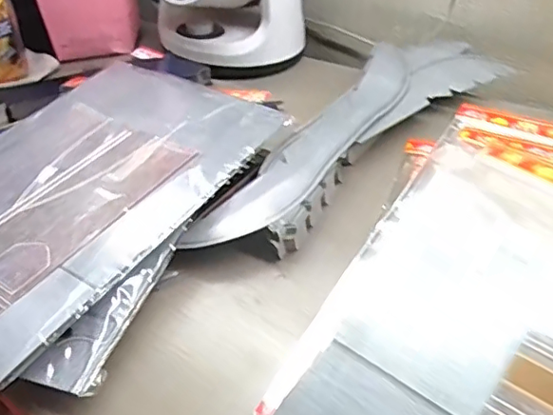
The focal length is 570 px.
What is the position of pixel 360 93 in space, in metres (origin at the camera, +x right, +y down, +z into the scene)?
(0.104, -0.140, 0.701)

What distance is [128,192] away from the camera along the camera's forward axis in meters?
0.571

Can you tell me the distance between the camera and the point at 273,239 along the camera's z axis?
1.776ft

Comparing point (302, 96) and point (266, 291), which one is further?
point (302, 96)

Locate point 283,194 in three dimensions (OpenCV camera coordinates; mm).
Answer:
(7, -13, 571)

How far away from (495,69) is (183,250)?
470 millimetres

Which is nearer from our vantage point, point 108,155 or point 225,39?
point 108,155

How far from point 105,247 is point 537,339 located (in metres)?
0.371

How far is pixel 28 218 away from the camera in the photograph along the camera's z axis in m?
0.558

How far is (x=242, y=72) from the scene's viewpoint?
829 mm

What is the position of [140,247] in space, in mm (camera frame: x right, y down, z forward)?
(-121, 35, 504)

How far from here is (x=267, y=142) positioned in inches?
25.06

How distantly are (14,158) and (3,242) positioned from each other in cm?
13.3

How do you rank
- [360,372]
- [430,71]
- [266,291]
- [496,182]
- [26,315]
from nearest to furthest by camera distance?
[360,372] < [496,182] < [26,315] < [266,291] < [430,71]

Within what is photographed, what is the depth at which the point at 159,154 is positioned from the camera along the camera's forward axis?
613 mm

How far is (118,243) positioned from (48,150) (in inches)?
7.60

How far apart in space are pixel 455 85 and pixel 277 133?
9.53 inches

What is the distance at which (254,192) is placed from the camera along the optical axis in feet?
1.912

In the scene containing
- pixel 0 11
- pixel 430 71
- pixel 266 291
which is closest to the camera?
pixel 266 291

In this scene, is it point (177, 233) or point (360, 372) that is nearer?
point (360, 372)

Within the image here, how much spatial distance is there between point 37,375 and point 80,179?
22.3cm

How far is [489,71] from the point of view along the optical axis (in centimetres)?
72.7

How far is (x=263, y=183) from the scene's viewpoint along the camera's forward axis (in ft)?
1.938
